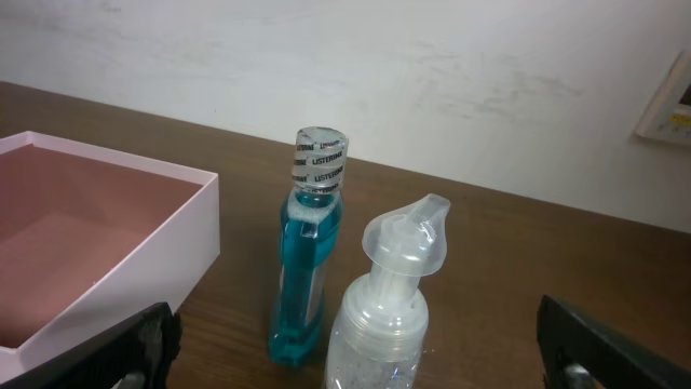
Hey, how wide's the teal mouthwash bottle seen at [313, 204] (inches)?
1.2 inches.

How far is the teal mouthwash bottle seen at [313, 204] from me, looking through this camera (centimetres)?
21.0 centimetres.

